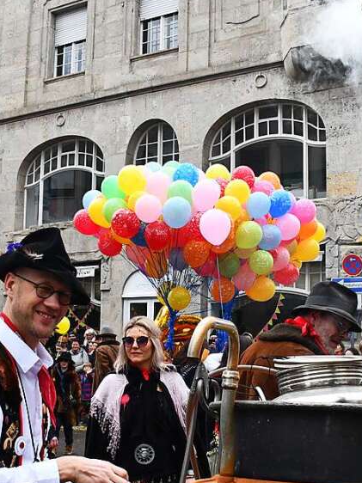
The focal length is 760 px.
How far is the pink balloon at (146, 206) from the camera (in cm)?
805.5
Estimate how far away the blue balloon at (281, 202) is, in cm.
844.5
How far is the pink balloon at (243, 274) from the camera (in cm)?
872.7
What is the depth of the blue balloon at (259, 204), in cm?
817.2
